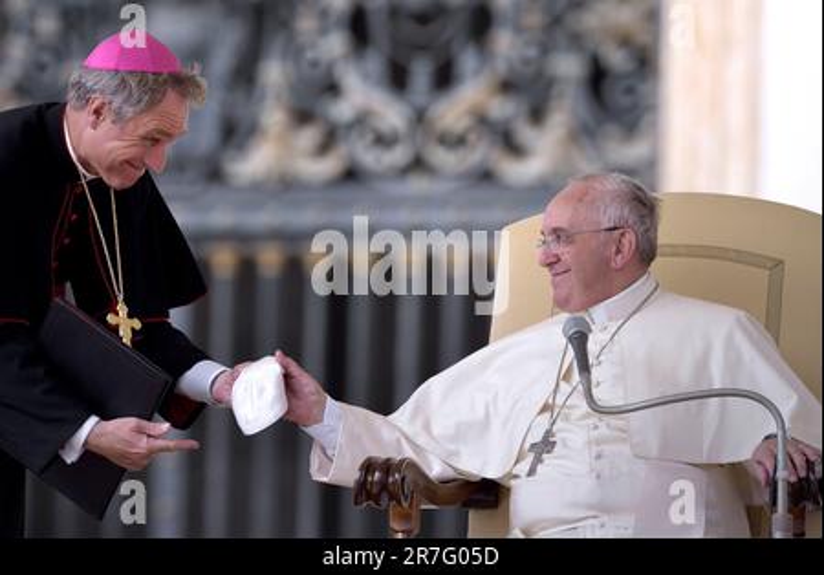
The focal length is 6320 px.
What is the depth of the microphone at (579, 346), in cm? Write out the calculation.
Edges: (580, 315), (580, 375)
Real size across the line of sight ≈ 11.0 cm
Apparent size = 375 - 315 = 60 px
Depth = focal length · real size / apparent size = 6320 · 11.0 / 60 = 1158.7 cm
